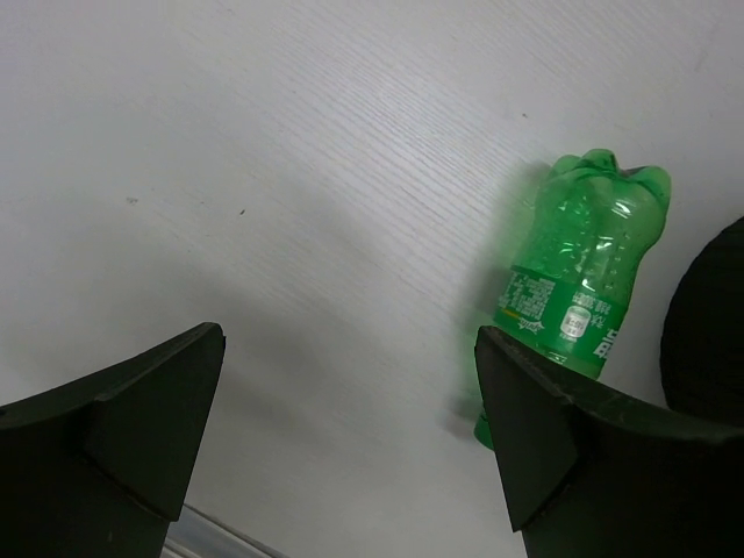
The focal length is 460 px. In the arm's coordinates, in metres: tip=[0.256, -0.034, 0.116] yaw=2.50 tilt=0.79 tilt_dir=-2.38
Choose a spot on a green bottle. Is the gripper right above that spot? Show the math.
Green bottle: at (600, 214)
Spot straight below the gripper: (324, 292)
Offset right in the picture ≈ 0.129 m
Offset up in the picture ≈ 0.041 m
Picture right, in the arm's axes = (cos(yaw), sin(yaw)) = (cos(2.50), sin(2.50)) = (-0.801, 0.598)
Picture up, in the arm's axes = (-sin(yaw), cos(yaw)) = (-0.598, -0.801)
Move = offset right * picture right + offset up * picture up = 0.129 * (-0.801, 0.598) + 0.041 * (-0.598, -0.801) = (-0.128, 0.044) m
Goal = tip + move = (0.256, -0.034) + (-0.128, 0.044) = (0.128, 0.010) m
Length of the move = sqrt((-0.128)^2 + 0.044^2) = 0.135 m
Lined up (within 0.02 m)? 0.135 >= 0.02, so no
